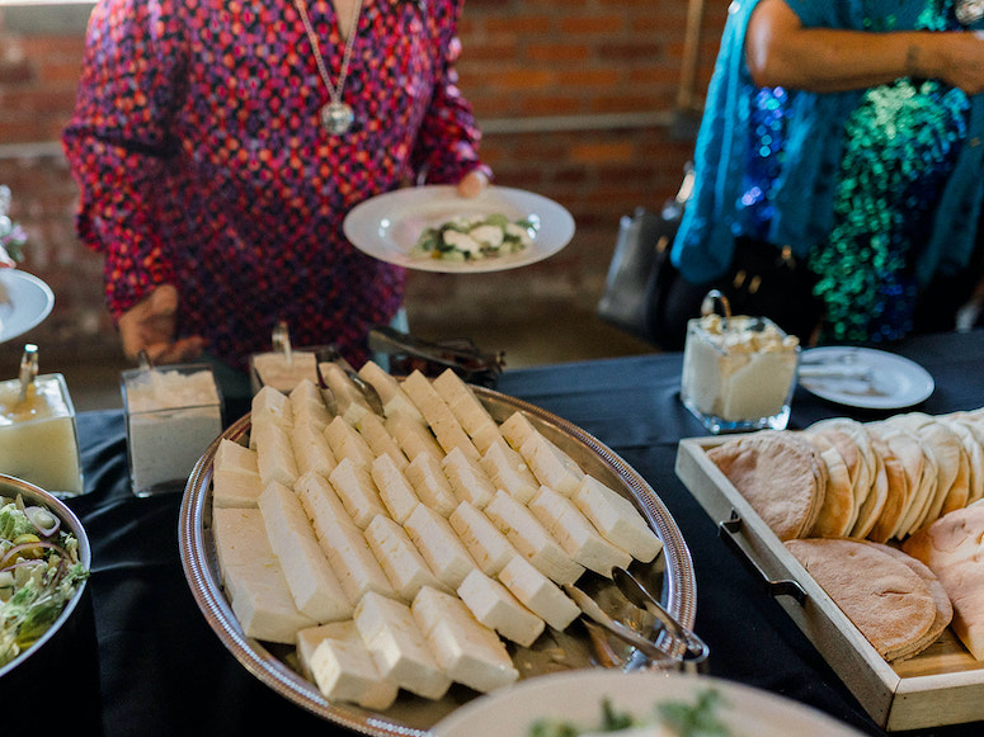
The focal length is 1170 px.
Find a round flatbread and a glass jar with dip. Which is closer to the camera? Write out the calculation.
Round flatbread: pixel (871, 591), depth ≈ 85.4 cm
Glass jar with dip: pixel (28, 429), depth ≈ 96.0 cm
Depths: 85.4 < 96.0
Closer to the camera: round flatbread
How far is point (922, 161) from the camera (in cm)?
133.4
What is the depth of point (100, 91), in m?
1.215
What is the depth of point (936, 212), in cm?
137.3
